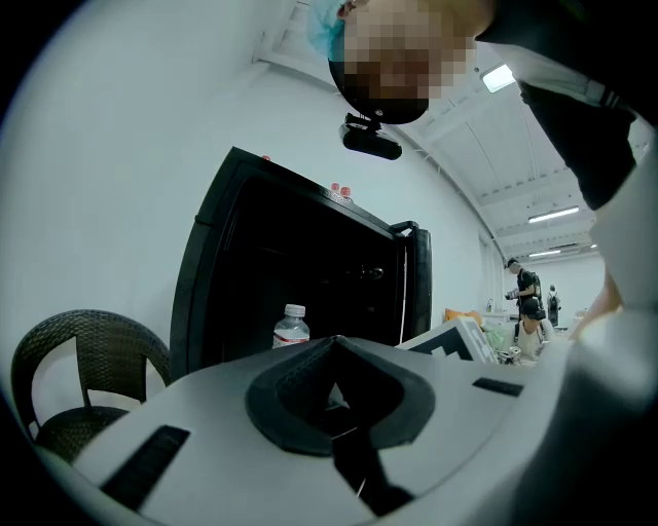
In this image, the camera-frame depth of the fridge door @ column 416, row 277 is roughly 28.9 centimetres.
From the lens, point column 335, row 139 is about 102.7 centimetres away.
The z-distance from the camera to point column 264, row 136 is 77.1 centimetres.
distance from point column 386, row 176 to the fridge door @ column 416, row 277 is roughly 124.9 centimetres
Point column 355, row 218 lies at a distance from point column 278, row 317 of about 37.7 centimetres.
